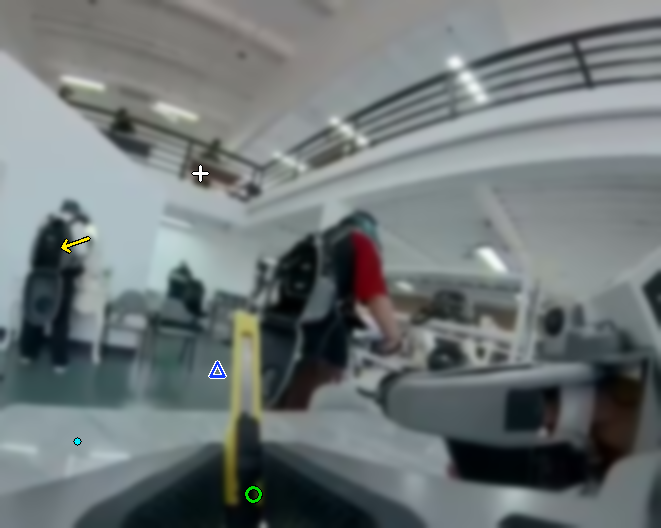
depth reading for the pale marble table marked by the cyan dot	0.8 feet
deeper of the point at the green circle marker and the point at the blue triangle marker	the point at the blue triangle marker
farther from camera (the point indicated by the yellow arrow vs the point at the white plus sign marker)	the point at the white plus sign marker
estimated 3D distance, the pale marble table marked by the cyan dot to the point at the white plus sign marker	16.3 feet
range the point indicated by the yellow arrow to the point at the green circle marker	8.3 feet
